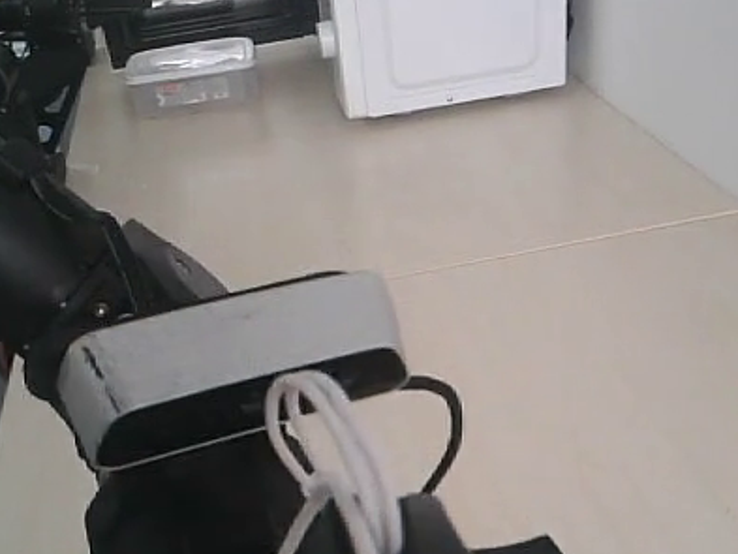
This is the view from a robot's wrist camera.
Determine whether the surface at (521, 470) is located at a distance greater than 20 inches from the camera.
Yes.
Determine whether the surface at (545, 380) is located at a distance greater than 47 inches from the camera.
No.
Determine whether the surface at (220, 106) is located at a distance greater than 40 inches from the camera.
Yes.
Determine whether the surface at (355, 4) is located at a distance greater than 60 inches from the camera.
No.
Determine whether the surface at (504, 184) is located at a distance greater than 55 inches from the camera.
No.
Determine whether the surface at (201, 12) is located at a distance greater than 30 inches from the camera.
Yes.
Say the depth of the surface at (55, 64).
61.5 inches.
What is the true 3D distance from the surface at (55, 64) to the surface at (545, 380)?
45.5 inches.
